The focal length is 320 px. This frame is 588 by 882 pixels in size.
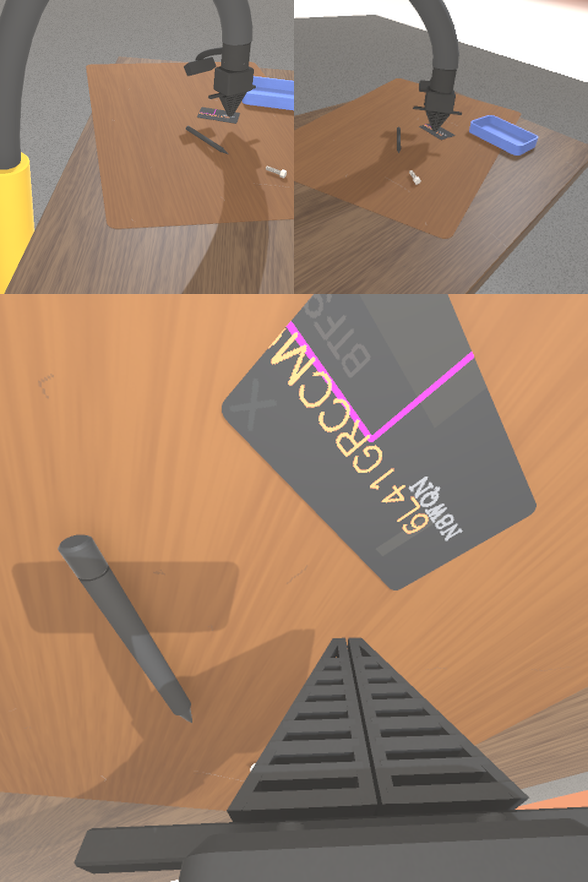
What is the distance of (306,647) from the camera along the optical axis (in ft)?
0.486

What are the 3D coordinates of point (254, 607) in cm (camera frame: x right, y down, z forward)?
(-1.5, 0.8, 13.1)

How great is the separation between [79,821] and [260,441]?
0.466 metres

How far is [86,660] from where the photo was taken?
0.518ft

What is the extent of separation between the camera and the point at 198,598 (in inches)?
5.04

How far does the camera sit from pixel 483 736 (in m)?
0.214

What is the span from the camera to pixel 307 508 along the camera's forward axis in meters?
0.100

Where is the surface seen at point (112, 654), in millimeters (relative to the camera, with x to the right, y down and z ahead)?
(-84, 31, 154)

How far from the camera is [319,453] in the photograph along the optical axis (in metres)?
0.088

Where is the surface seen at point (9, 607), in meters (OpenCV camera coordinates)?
(-0.112, 0.007, 0.133)

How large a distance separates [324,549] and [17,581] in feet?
0.374

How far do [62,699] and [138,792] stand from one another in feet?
0.545

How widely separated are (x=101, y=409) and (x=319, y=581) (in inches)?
3.20

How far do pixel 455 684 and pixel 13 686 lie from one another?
0.234m

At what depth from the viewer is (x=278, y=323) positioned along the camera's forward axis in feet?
0.230

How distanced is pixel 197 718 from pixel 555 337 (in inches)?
8.74

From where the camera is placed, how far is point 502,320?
2.65 inches

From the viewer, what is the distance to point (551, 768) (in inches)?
10.18
